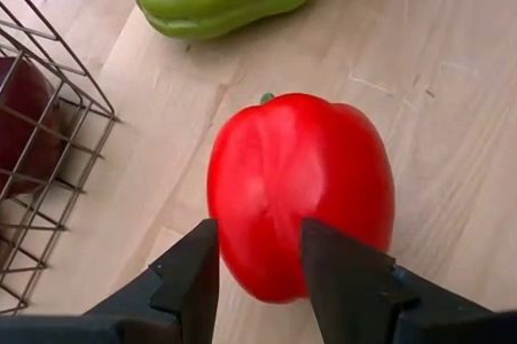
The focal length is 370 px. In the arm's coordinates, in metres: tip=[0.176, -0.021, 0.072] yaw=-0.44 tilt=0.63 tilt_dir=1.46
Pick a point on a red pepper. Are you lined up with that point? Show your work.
Red pepper: pixel (299, 164)
Going straight down, the gripper lands at: (265, 242)
Error right in the image ≈ 0.013 m
Error up in the image ≈ 0.026 m
Image right, in the arm's axes = (cos(yaw), sin(yaw)) = (cos(-0.44), sin(-0.44)) = (0.905, -0.426)
Image up, in the arm's axes = (-sin(yaw), cos(yaw)) = (0.426, 0.905)
Move = error right · image right + error up · image up = 0.013 · (0.905, -0.426) + 0.026 · (0.426, 0.905) = (0.023, 0.018) m
New position = tip + move = (0.176, -0.021) + (0.023, 0.018) = (0.199, -0.003) m
Length of the move = √(0.023² + 0.018²) = 0.029 m
Lined up (within 0.02 m)? 0.029 ≥ 0.02, so no
